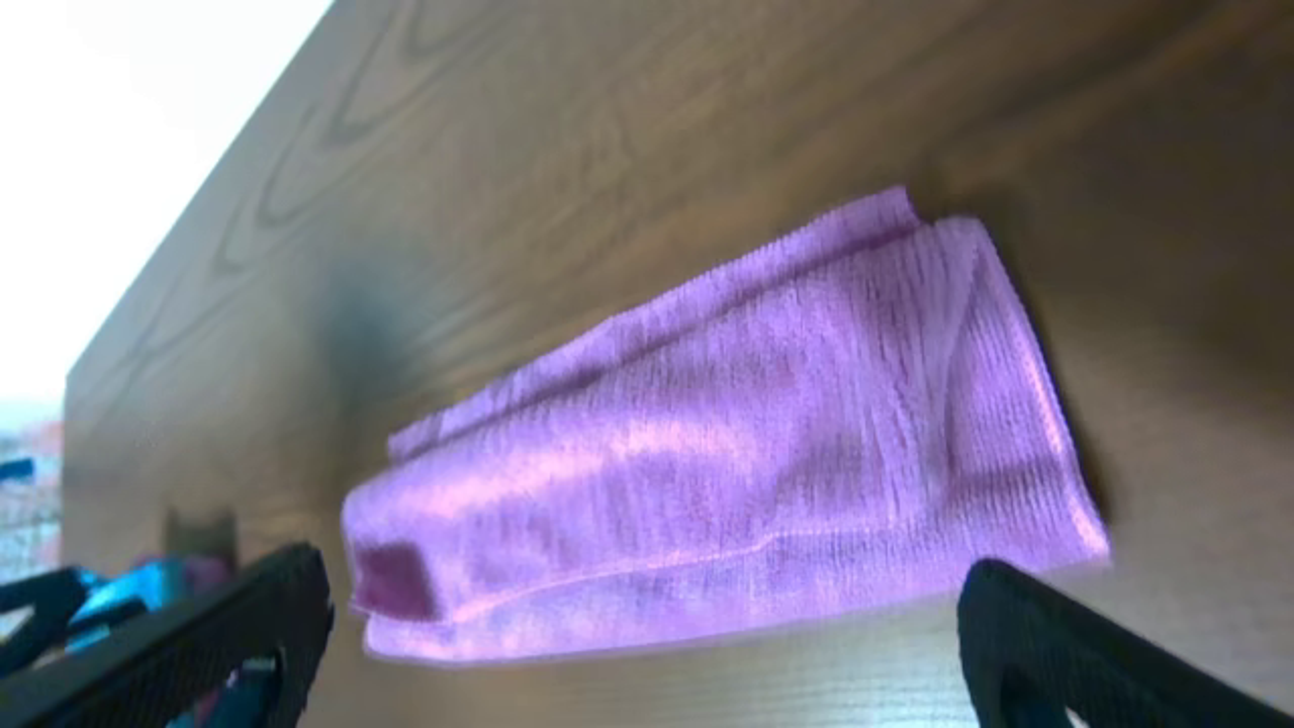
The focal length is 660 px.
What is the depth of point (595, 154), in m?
0.28
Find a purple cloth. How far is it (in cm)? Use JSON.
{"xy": [761, 462], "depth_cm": 19.9}
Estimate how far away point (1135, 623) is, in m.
0.15
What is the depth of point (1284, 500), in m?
0.14
